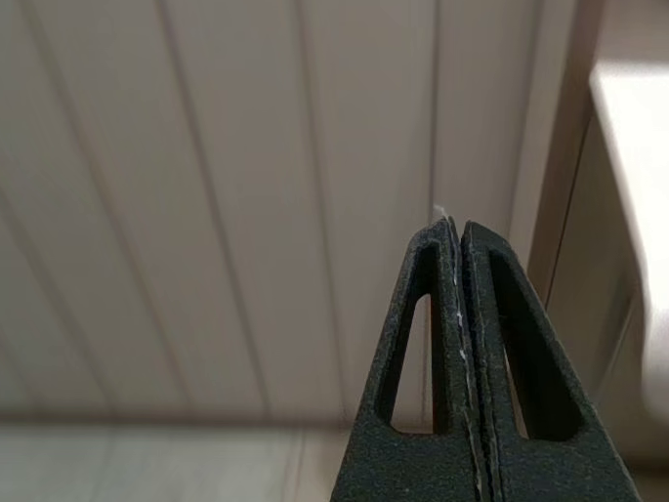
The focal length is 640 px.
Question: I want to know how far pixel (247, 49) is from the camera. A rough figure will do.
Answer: approx. 22 in

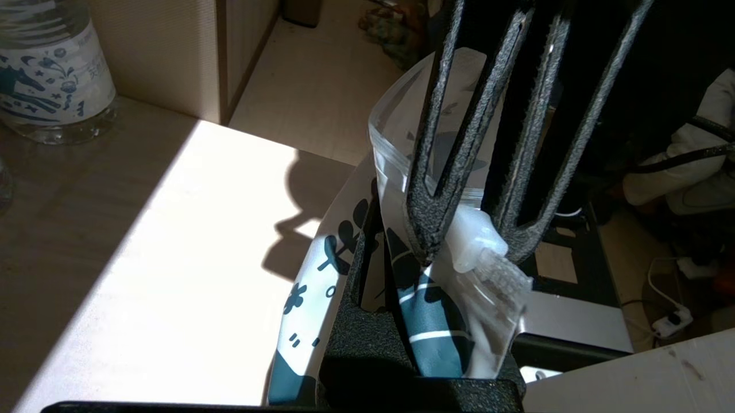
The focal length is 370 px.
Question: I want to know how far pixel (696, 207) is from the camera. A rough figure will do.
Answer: approx. 55 in

